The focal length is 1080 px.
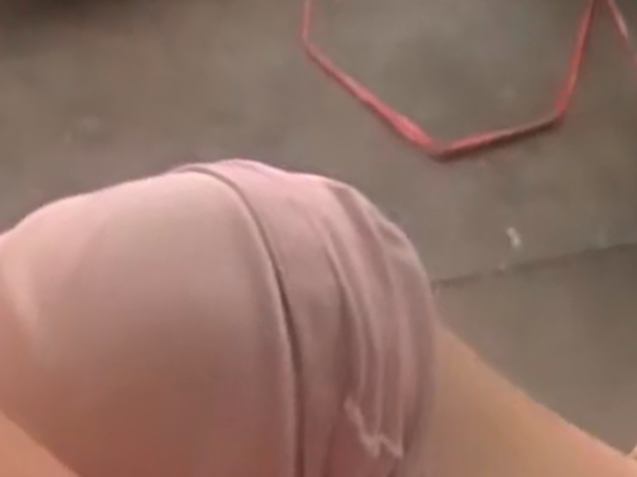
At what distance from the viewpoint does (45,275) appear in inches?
14.09

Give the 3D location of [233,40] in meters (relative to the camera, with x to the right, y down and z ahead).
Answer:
(-0.079, -0.188, 1.041)

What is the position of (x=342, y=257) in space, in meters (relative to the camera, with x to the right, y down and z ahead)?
(0.009, 0.007, 0.384)

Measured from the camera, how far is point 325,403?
1.212 ft

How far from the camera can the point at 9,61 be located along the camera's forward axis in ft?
3.486

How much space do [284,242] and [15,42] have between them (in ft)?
2.592

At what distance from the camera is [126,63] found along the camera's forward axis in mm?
1057

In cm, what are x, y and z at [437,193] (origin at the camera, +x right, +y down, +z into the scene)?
(10.0, -3.8, 90.3)

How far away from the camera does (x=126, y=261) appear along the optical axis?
1.158ft

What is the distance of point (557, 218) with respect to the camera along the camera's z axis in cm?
86.5

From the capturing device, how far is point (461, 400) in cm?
46.1

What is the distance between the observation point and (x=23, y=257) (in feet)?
1.196

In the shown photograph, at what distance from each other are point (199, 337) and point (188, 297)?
0.013m

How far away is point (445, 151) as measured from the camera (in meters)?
0.933

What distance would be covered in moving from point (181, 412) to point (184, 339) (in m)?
0.024

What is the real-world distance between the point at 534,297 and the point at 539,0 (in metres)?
0.458

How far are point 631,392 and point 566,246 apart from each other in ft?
0.495
